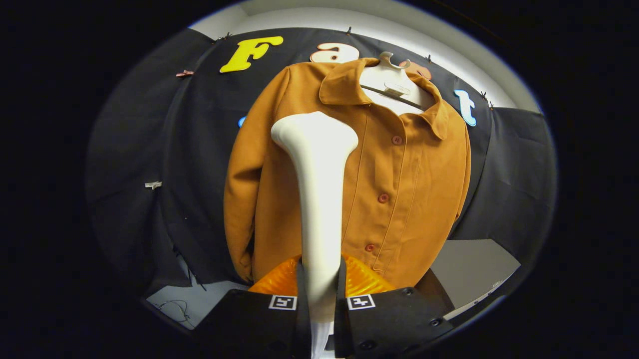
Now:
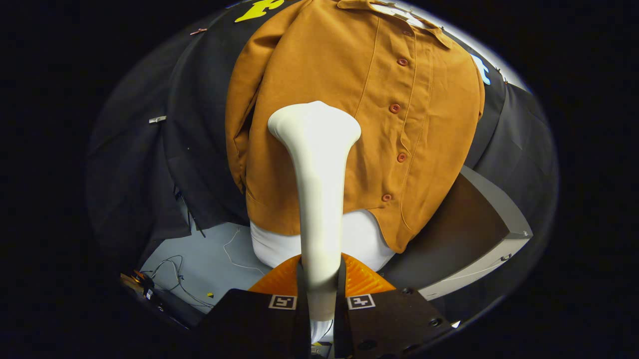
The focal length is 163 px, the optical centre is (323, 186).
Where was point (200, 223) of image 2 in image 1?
[200, 279]
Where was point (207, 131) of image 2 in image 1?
[202, 206]
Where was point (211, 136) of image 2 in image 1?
[207, 211]
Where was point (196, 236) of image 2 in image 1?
[197, 288]
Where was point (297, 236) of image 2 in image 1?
hidden
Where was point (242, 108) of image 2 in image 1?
[237, 243]
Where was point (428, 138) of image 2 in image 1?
[398, 258]
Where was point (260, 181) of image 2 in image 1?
hidden
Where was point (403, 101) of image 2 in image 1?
[375, 238]
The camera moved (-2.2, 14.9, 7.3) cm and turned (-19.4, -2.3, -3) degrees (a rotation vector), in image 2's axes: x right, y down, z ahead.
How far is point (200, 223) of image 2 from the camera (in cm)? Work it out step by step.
Same point in image 1: (200, 279)
Lens distortion: too large to triangulate
Depth by eye ~ 101.8 cm
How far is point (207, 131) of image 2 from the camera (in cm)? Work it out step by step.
Same point in image 1: (202, 206)
Lens distortion: too large to triangulate
Depth by eye ~ 55.7 cm
